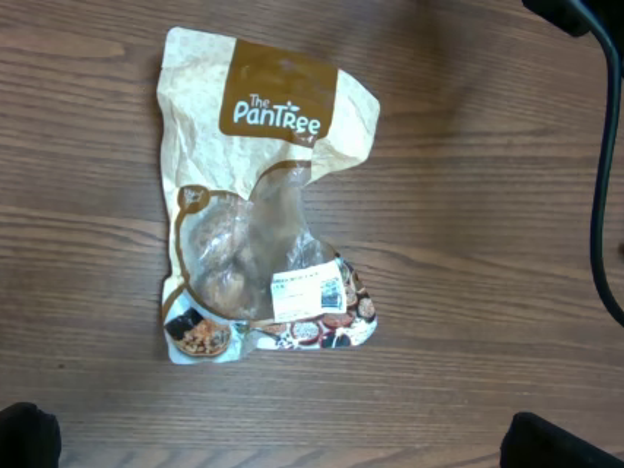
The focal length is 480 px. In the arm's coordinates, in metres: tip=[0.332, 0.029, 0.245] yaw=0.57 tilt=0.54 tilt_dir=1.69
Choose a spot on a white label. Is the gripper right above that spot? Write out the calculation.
White label: at (307, 290)
Going straight down, the gripper lands at: (185, 323)
Error right in the picture ≈ 0.074 m
Error up in the picture ≈ 0.024 m
Picture right, in the arm's axes = (cos(yaw), sin(yaw)) = (cos(0.57), sin(0.57)) = (0.842, 0.540)
Picture up, in the arm's axes = (-sin(yaw), cos(yaw)) = (-0.540, 0.842)
Move = error right × picture right + error up × picture up = 0.074 × (0.842, 0.540) + 0.024 × (-0.540, 0.842) = (0.049, 0.060) m
Goal = tip + move = (0.332, 0.029) + (0.049, 0.060) = (0.381, 0.089) m
Distance to move = √(0.049² + 0.060²) = 0.077 m
Lined up (within 0.02 m)? 0.077 ≥ 0.02, so no
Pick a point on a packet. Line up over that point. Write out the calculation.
Packet: at (268, 114)
Going straight down, the gripper lands at: (185, 323)
Error right in the picture ≈ 0.045 m
Error up in the picture ≈ 0.131 m
Picture right, in the arm's axes = (cos(yaw), sin(yaw)) = (cos(0.57), sin(0.57)) = (0.842, 0.540)
Picture up, in the arm's axes = (-sin(yaw), cos(yaw)) = (-0.540, 0.842)
Move = error right × picture right + error up × picture up = 0.045 × (0.842, 0.540) + 0.131 × (-0.540, 0.842) = (-0.033, 0.135) m
Goal = tip + move = (0.332, 0.029) + (-0.033, 0.135) = (0.299, 0.164) m
Distance to move = √((-0.033)² + 0.135²) = 0.139 m
Lined up to begin with (within 0.02 m)? 0.139 ≥ 0.02, so no
